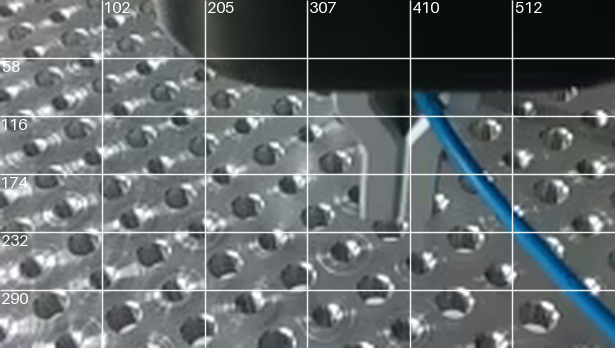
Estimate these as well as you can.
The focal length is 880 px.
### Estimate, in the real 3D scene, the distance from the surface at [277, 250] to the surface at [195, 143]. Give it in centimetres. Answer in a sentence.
Measured point to point, the surface at [277, 250] and the surface at [195, 143] are 4.9 centimetres apart.

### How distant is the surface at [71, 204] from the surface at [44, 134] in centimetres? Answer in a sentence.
Measured in 3D, the distance from the surface at [44, 134] to the surface at [71, 204] is 3.0 centimetres.

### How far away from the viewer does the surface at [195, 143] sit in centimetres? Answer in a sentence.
Seen from the camera, the surface at [195, 143] lies at a depth of 26.3 centimetres.

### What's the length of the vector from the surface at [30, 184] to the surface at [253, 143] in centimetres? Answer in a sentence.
The vector from the surface at [30, 184] to the surface at [253, 143] has a length of 6.5 centimetres.

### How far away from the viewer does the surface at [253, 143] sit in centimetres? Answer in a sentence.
The z-distance from the camera to the surface at [253, 143] is 25.9 centimetres.

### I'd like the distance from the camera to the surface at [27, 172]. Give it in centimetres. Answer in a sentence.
The surface at [27, 172] appears at a camera distance of 26.0 centimetres.

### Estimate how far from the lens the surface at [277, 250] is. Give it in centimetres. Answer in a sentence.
The distance from the camera to the surface at [277, 250] is 23.3 centimetres.

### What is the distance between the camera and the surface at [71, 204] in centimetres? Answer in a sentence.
Measured from the camera, the surface at [71, 204] is 25.3 centimetres away.

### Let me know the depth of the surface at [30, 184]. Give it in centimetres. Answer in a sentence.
The surface at [30, 184] sits 25.7 centimetres from the camera.

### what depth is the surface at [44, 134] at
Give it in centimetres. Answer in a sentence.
The picture puts the surface at [44, 134] at a depth of 27.0 centimetres.

